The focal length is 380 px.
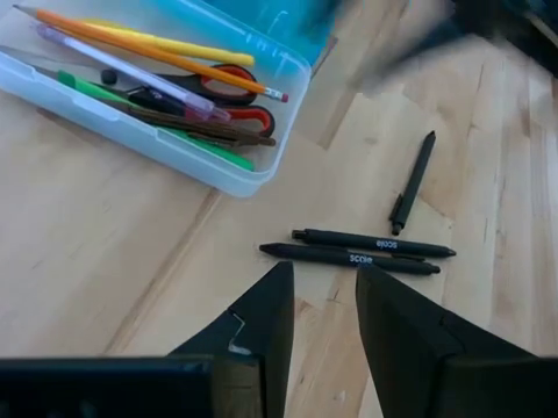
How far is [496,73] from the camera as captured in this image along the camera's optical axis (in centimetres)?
51.2

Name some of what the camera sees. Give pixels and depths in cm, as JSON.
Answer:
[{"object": "tray", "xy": [91, 110], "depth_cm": 21.8}]

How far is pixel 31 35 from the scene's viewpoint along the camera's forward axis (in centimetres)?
26.8

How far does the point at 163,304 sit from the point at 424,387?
18.0cm

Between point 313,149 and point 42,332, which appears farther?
point 313,149

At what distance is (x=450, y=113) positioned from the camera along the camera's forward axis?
1.373 ft

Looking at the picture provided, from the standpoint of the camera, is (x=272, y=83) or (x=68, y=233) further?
(x=272, y=83)

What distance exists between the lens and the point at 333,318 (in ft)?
0.813

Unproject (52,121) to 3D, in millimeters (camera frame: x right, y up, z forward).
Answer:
(-146, 57, 246)

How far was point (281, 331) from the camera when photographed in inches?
2.91

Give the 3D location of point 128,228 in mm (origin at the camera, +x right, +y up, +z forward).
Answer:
(-91, -12, 230)

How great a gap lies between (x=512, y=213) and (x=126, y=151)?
360 millimetres

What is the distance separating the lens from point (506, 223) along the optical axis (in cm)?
35.9

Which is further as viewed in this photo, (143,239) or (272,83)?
(272,83)

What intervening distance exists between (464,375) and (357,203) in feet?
0.839

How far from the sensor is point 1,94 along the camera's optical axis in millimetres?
245

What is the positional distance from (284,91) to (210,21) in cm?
8.5

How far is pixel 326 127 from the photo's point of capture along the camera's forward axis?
33.3cm
